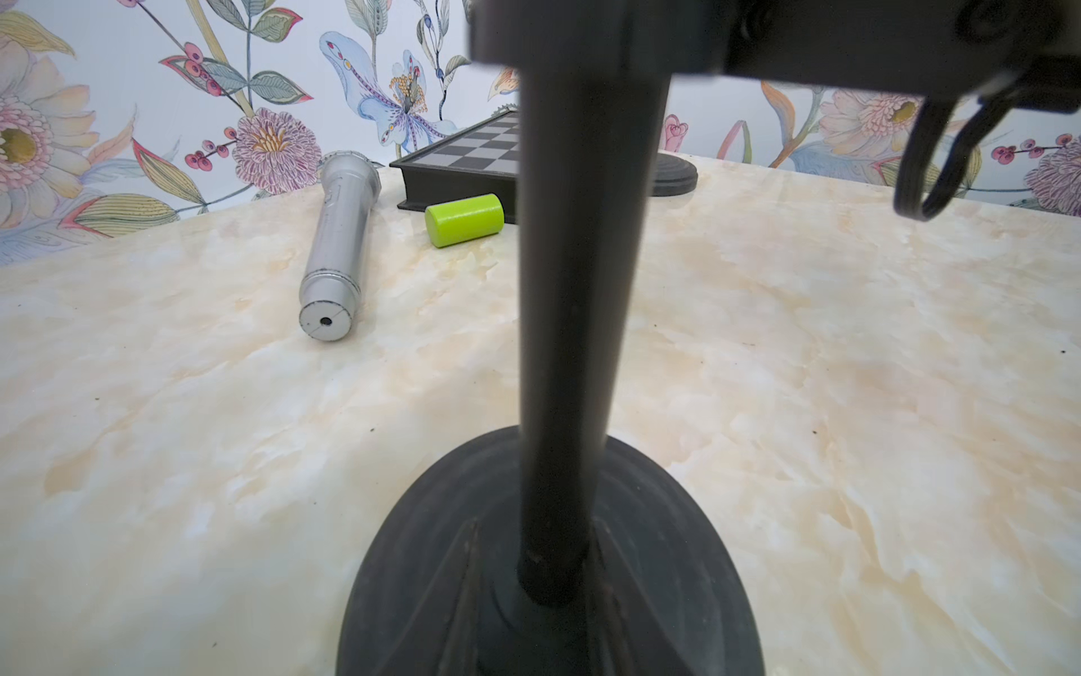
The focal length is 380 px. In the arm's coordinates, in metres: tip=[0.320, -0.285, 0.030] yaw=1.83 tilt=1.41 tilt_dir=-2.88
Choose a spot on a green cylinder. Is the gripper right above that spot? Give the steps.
Green cylinder: pixel (467, 219)
Going straight down, the gripper lands at: (534, 607)
Error right in the picture ≈ -0.054 m
Error up in the picture ≈ 0.248 m
Picture right, in the arm's axes = (cos(yaw), sin(yaw)) = (cos(1.83), sin(1.83)) = (-0.256, 0.967)
Picture up, in the arm's axes = (-sin(yaw), cos(yaw)) = (-0.967, -0.256)
Move = error right × picture right + error up × picture up = -0.054 × (-0.256, 0.967) + 0.248 × (-0.967, -0.256) = (-0.226, -0.116) m
New position = tip + move = (0.320, -0.285) + (-0.226, -0.116) = (0.094, -0.401) m
Length of the move = √((-0.226)² + (-0.116)²) = 0.254 m
Lined up (within 0.02 m)? 0.254 ≥ 0.02, so no
